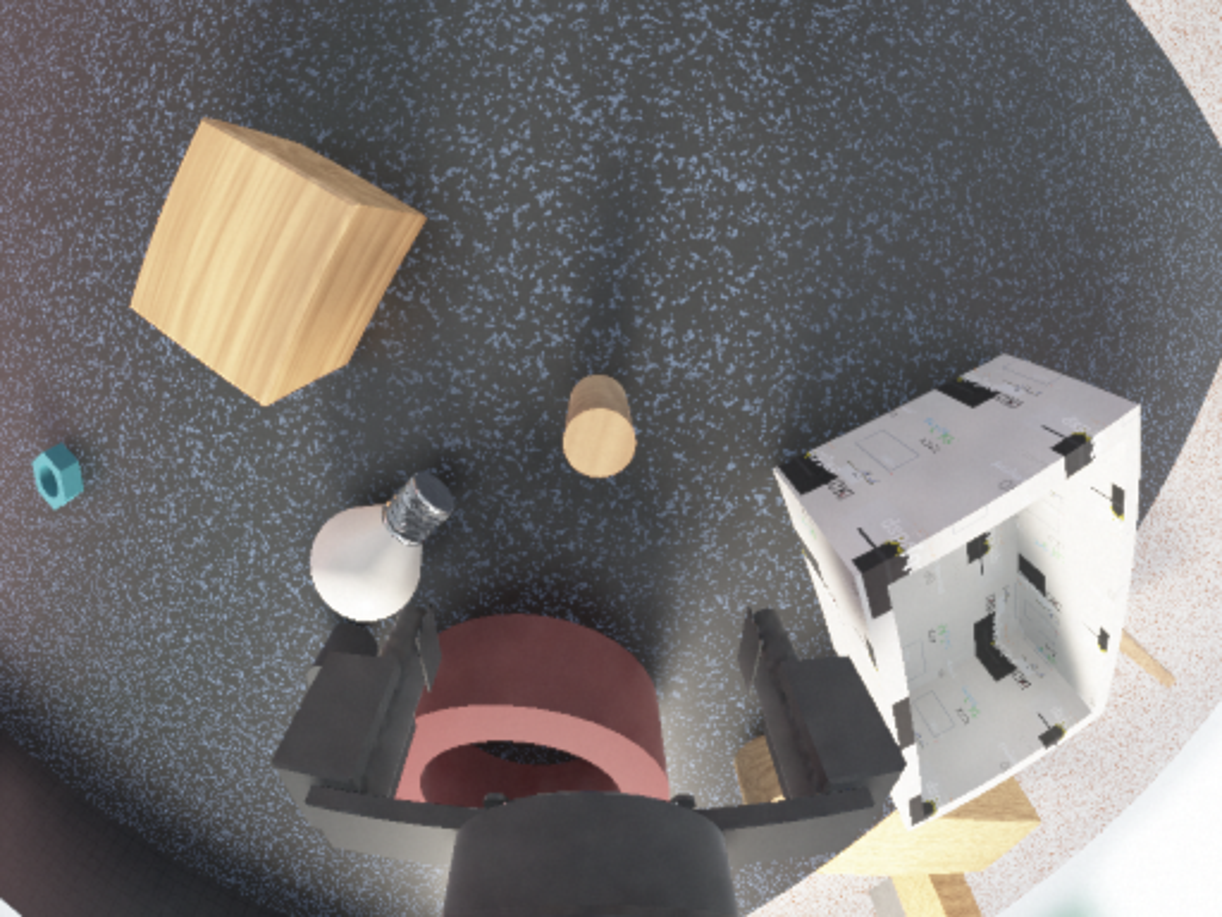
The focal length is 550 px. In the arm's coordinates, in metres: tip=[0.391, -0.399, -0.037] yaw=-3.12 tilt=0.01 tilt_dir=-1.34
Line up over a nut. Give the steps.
Nut: at (65, 476)
Going straight down, the gripper lands at: (590, 577)
Error right in the picture ≈ -0.241 m
Error up in the picture ≈ 0.038 m
Picture right, in the arm's axes = (cos(yaw), sin(yaw)) = (cos(-3.12), sin(-3.12)) = (-1.000, -0.022)
Picture up, in the arm's axes = (-sin(yaw), cos(yaw)) = (0.022, -1.000)
Move = error right * picture right + error up * picture up = -0.241 * (-1.000, -0.022) + 0.038 * (0.022, -1.000) = (0.242, -0.033) m
Target = tip + move = (0.391, -0.399) + (0.242, -0.033) = (0.633, -0.432) m
Length of the move = sqrt(0.242^2 + (-0.033)^2) = 0.244 m
Lined up before moving (within 0.02 m)? 0.244 >= 0.02, so no
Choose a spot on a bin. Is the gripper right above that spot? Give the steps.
Bin: at (994, 600)
Going straight down, the gripper lands at: (590, 577)
Error right in the picture ≈ 0.184 m
Error up in the picture ≈ -0.022 m
Picture right, in the arm's axes = (cos(yaw), sin(yaw)) = (cos(-3.12), sin(-3.12)) = (-1.000, -0.022)
Picture up, in the arm's axes = (-sin(yaw), cos(yaw)) = (0.022, -1.000)
Move = error right * picture right + error up * picture up = 0.184 * (-1.000, -0.022) + (-0.022) * (0.022, -1.000) = (-0.184, 0.018) m
Target = tip + move = (0.391, -0.399) + (-0.184, 0.018) = (0.207, -0.381) m
Length of the move = sqrt((-0.184)^2 + 0.018^2) = 0.185 m
Lined up (within 0.02 m)? 0.185 >= 0.02, so no
